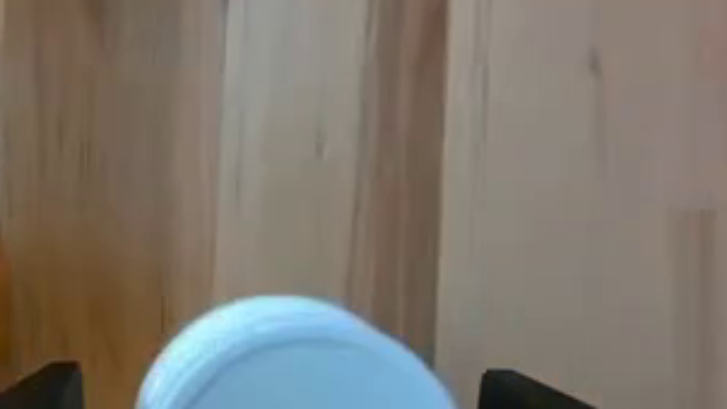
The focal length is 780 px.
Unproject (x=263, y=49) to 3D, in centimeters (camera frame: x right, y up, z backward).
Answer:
(-2.0, 3.0, -15.5)

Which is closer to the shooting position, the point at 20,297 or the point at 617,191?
the point at 20,297

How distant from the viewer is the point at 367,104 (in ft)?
0.52

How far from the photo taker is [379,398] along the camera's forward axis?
0.08 metres

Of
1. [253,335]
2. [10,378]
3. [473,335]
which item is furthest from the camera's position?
[473,335]

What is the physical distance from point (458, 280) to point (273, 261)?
37 millimetres

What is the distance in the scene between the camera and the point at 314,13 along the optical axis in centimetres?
15.8

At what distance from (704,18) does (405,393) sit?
0.13m

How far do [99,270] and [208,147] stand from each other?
32 millimetres

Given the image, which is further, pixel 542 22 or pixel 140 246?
pixel 542 22

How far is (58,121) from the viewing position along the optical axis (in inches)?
5.70

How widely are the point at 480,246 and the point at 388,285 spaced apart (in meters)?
0.02

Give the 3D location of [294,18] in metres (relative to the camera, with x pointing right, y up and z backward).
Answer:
(-0.014, 0.037, -0.157)

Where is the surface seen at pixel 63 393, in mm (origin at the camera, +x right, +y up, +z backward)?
(-36, -23, -88)

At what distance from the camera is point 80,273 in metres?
0.14

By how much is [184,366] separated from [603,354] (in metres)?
0.11

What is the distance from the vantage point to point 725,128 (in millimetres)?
174

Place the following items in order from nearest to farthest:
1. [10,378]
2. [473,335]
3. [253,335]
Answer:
[253,335]
[10,378]
[473,335]

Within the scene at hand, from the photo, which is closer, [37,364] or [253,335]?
[253,335]

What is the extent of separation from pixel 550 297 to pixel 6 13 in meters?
0.12

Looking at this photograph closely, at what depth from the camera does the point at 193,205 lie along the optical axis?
14.9 cm

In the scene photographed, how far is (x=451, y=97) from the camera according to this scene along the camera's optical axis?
16.3 centimetres

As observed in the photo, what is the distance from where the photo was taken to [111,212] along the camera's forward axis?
14.5 centimetres
